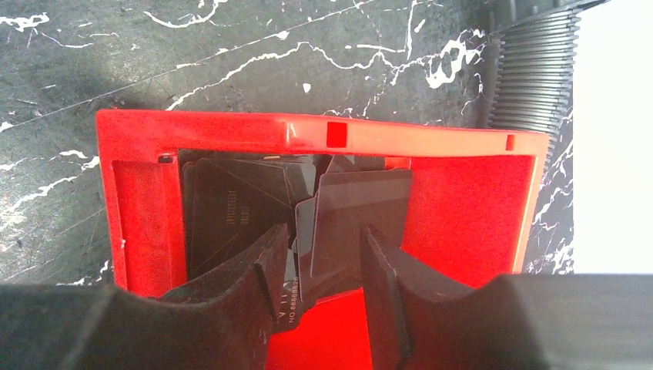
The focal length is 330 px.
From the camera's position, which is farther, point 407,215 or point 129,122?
point 407,215

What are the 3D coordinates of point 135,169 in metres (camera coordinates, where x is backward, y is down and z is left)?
(-0.103, -0.006, 0.059)

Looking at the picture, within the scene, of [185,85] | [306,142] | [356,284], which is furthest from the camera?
[356,284]

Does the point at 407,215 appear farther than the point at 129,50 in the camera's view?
Yes

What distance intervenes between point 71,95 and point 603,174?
1.490 ft

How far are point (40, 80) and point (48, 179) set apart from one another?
3.5cm

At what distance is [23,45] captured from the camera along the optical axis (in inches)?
4.34

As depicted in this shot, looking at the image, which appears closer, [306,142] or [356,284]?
[306,142]

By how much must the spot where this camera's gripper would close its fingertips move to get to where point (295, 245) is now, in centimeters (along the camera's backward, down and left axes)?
(-1.0, 0.8, 1.3)

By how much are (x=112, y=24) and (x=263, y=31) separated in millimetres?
60

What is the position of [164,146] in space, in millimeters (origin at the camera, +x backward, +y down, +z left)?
(-94, -12, 46)

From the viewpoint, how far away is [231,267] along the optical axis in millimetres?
93

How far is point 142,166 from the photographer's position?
102 mm

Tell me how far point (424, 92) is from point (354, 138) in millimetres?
143

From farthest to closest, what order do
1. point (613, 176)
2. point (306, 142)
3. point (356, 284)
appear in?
point (613, 176) > point (356, 284) > point (306, 142)

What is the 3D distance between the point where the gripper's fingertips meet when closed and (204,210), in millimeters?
51

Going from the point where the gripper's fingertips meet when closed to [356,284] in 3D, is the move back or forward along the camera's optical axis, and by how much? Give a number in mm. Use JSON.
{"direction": "forward", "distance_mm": 58}

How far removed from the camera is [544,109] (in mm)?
222

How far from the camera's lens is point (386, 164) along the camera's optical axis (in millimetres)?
208

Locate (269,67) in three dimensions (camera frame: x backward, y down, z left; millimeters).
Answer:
(-157, -57, 27)

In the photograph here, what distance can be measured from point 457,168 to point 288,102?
0.101 metres

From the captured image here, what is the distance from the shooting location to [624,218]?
14.14 inches

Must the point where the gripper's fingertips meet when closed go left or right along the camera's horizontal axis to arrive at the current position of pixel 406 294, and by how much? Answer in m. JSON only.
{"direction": "right", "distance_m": 0.020}

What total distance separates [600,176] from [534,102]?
210mm

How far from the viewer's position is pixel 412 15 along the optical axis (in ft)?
0.651

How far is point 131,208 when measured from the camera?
10.8cm

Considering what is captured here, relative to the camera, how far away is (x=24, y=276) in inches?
4.83
